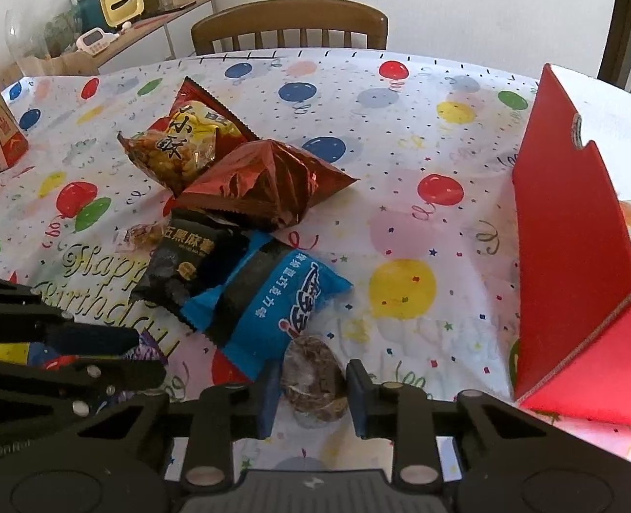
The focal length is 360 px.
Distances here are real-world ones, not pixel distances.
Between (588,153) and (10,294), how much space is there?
0.968 feet

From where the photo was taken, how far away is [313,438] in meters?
0.160

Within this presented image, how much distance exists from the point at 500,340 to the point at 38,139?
63.5 centimetres

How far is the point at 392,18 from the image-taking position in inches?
36.63

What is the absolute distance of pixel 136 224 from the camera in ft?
0.877

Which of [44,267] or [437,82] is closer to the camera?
[44,267]

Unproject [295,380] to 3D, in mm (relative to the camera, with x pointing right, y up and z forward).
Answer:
(-8, -47, 133)

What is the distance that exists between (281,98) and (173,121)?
0.171 metres

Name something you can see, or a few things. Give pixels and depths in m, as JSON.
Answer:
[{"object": "red box", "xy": [575, 268], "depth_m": 0.129}, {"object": "brown cookie", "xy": [314, 380], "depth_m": 0.133}]

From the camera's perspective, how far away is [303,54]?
467 mm

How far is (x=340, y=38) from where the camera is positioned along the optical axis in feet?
2.356

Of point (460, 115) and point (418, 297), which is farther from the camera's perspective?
point (460, 115)

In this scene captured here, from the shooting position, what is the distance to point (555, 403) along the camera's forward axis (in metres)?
0.140

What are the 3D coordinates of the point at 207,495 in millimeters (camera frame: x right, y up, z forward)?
(-18, -39, 49)

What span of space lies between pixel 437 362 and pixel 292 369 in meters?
0.085

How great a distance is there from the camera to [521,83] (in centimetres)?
40.0

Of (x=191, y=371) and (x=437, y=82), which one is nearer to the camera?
(x=191, y=371)

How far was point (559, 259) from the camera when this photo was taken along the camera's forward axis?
15.0 cm
